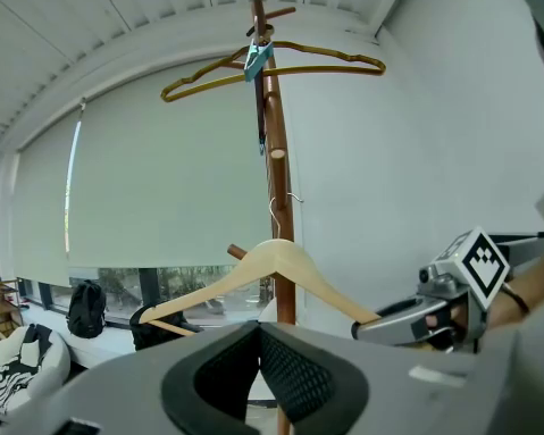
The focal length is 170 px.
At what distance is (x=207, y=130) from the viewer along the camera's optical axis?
3.476 ft

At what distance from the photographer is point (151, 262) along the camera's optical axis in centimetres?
94.6

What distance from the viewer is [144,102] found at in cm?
105.4

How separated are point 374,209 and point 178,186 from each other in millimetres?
1166

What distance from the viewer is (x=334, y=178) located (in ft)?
2.901

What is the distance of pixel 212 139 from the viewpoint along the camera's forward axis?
1.055 metres

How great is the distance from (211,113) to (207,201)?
25.38 inches

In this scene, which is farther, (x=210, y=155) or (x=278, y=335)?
(x=210, y=155)

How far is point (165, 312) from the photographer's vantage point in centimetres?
19.4

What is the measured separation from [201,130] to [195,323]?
4.514 feet

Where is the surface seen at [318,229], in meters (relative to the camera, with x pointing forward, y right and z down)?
(0.847, 0.232, 0.060)

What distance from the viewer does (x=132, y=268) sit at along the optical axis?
3.231ft

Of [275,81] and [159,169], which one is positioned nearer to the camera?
[275,81]

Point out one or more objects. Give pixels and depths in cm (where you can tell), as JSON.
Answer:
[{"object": "hanger", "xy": [273, 265]}, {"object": "pole", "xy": [278, 175], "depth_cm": 20.6}]

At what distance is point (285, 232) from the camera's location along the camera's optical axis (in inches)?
10.30

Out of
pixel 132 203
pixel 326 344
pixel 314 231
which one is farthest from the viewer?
pixel 132 203

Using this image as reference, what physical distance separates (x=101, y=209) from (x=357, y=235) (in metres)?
1.735

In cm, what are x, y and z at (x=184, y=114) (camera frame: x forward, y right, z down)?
(106.3, -60.6, -76.5)
